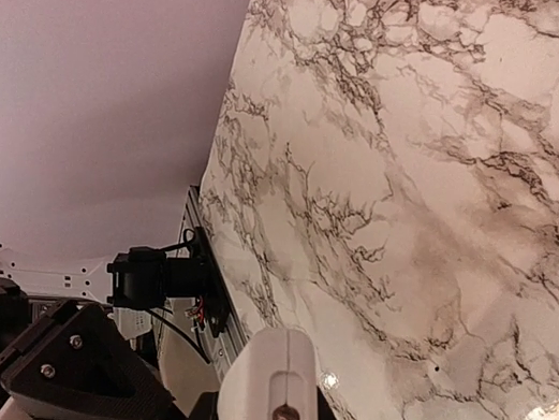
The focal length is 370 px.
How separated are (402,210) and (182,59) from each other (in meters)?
0.483

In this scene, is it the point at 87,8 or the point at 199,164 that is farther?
the point at 199,164

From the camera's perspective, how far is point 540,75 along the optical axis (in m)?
0.142

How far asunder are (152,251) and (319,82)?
32.9 centimetres

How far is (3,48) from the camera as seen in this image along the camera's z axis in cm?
43.8

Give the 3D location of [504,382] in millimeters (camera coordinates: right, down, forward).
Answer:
(114, 84, 147)

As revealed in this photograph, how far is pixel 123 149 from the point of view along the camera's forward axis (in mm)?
616

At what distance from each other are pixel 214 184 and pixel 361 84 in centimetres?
35.6

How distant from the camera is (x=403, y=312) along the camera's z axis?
8.57 inches

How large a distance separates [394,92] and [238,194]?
0.283 m

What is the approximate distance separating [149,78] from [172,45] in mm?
67

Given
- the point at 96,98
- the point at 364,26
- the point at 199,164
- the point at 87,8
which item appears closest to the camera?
the point at 364,26

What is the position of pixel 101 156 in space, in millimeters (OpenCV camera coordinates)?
(-318, -98, 606)

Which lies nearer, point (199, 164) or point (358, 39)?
point (358, 39)

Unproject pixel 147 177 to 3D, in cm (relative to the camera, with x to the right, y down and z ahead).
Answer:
(-24.8, -6.2, 66.6)

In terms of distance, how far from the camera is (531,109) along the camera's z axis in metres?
0.148

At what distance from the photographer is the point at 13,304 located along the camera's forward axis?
0.239 m

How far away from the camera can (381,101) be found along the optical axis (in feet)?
0.818

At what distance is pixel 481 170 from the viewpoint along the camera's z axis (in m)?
0.176

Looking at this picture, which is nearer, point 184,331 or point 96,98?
point 96,98

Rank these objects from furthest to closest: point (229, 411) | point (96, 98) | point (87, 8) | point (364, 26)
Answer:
point (96, 98) → point (87, 8) → point (364, 26) → point (229, 411)

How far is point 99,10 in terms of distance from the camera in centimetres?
47.4

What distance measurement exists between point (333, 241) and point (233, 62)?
1.217 feet
